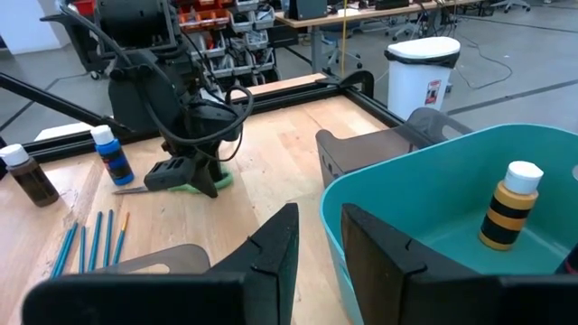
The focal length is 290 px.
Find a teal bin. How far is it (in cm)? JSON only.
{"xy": [426, 190], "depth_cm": 30.8}
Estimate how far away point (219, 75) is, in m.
2.164
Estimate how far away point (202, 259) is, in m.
0.345
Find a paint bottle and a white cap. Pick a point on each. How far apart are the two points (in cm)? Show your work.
Paint bottle: at (515, 198), depth ~ 27.9 cm
White cap: at (525, 174), depth ~ 26.8 cm
Gap in the image plane ~ 2.3 cm
Depth gap = 27.9 - 26.8 = 1.1 cm
Distance = sqrt(gap in the image plane**2 + depth gap**2) = sqrt(2.3**2 + 1.1**2) = 2.5 cm
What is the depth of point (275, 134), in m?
0.586
